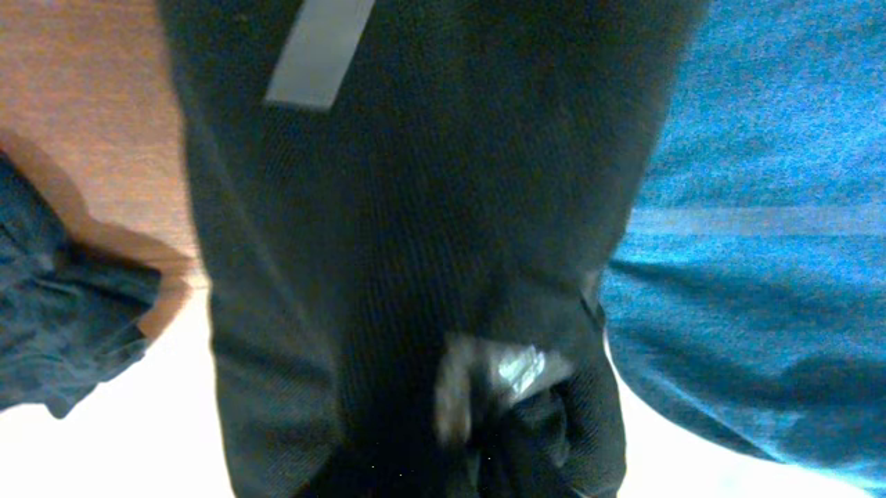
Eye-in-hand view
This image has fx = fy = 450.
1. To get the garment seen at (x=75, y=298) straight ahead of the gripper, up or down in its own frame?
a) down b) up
a)
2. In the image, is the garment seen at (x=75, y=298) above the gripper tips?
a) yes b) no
a)
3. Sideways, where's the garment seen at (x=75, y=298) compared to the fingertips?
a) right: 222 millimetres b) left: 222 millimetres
b)
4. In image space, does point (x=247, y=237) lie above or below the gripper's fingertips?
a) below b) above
b)
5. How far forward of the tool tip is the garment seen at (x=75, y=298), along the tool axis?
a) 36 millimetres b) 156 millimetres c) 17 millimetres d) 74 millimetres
b)
